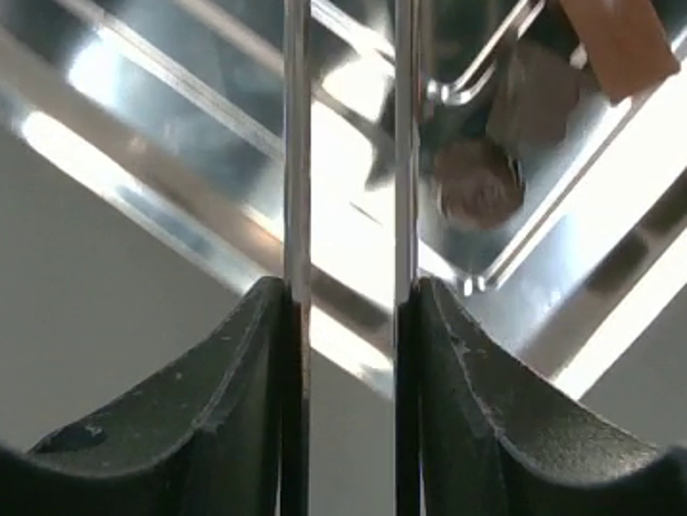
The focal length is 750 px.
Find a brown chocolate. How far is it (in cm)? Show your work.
Position in the image: (609, 10)
Edge pixels: (585, 47), (653, 12)
Size in the image = √((653 - 585)² + (47 - 12)²) = 76 px
True size ≈ 2.0 cm
Distance from the camera = focal length · true size / size in the image = 750 · 2.0 / 76 = 19.7 cm
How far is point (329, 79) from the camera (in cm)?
23.3
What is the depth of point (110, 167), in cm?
23.8
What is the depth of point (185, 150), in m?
0.24
